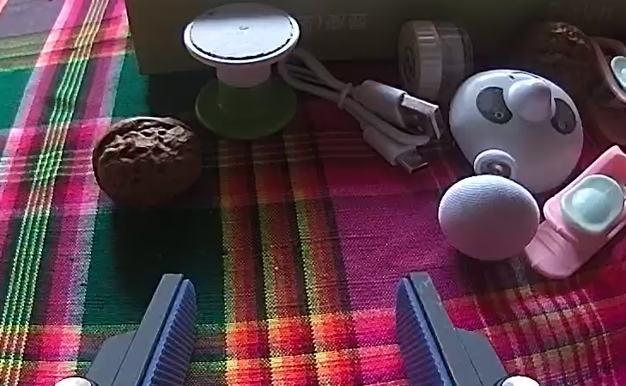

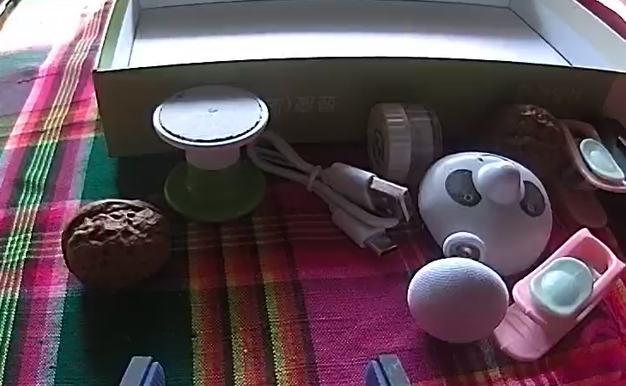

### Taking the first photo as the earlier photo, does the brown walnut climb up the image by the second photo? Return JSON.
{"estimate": "no"}

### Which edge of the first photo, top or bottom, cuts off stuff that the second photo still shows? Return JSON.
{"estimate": "top"}

